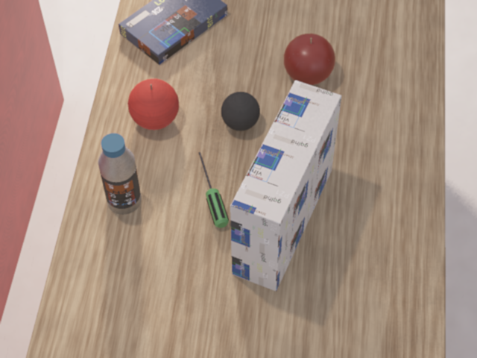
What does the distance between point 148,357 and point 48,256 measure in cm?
109.4

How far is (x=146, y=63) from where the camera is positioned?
144.3cm

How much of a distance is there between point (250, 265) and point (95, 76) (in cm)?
143.8

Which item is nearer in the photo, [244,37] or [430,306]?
[430,306]

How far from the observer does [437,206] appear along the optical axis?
1.296 metres

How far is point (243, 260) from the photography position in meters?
1.194

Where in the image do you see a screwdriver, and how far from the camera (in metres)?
[215, 203], 1.277 metres

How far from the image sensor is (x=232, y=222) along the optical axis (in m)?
1.128

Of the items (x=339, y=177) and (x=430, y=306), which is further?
(x=339, y=177)

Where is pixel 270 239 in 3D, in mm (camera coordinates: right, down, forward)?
(39, 73, 1122)

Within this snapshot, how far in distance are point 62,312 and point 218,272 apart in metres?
0.207

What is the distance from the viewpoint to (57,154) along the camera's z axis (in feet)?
7.809

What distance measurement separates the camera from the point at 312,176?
1188 millimetres

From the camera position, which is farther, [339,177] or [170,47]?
[170,47]

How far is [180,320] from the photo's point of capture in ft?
3.948

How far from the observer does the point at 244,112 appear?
52.25 inches

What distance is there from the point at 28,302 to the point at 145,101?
3.220 ft

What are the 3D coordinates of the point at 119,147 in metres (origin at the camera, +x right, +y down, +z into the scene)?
(-0.150, -0.040, 1.189)
